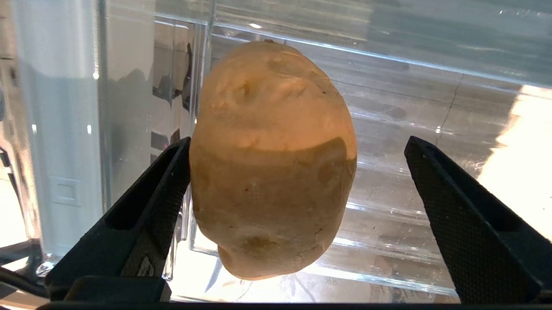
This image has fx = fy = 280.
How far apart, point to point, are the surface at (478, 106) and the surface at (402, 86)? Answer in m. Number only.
0.047
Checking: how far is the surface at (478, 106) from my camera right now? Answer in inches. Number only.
6.4
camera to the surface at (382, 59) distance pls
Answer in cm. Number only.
15.6
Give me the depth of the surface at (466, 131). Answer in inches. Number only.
6.8
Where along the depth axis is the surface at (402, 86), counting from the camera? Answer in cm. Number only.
16.3
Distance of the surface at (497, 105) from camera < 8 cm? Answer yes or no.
No
